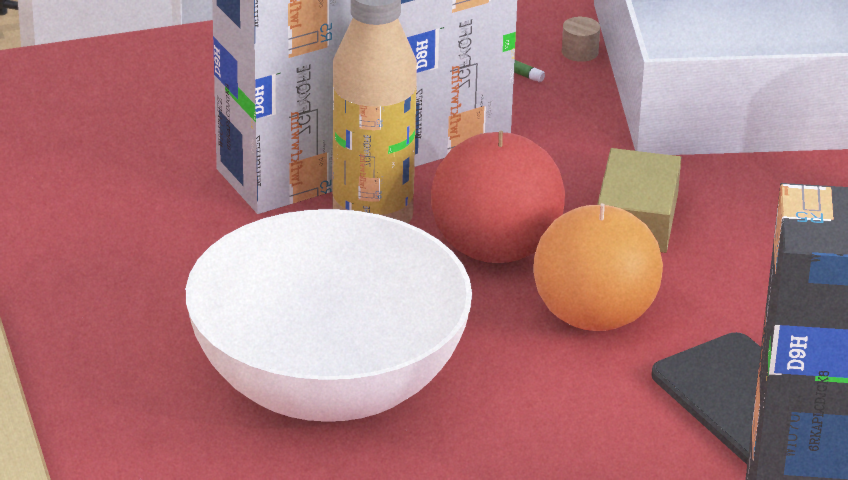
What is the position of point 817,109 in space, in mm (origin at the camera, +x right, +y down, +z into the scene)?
(253, -84, 1762)

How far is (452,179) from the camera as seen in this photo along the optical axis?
1.63m

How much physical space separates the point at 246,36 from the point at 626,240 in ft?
0.86

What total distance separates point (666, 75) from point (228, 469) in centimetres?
41.7

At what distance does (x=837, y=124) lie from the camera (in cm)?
177.0

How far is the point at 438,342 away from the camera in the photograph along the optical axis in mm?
1564

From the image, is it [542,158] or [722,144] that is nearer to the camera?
[542,158]

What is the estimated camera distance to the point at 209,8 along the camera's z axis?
9.961 feet

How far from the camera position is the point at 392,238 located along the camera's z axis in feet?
5.25

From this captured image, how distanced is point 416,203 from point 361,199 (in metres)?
0.06

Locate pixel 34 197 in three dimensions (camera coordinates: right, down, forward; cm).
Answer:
(-24.4, -2.7, 171.7)

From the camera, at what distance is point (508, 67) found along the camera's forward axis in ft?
5.74

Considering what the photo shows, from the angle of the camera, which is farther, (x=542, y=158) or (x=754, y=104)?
(x=754, y=104)

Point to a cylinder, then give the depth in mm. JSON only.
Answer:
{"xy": [580, 39], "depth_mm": 1854}

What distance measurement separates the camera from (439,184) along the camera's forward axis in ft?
5.39

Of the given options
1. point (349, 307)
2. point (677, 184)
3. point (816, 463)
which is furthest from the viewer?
point (677, 184)

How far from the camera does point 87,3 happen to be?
262.8 centimetres

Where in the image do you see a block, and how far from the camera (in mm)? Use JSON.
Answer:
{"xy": [643, 188], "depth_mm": 1687}

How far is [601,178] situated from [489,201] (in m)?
0.15
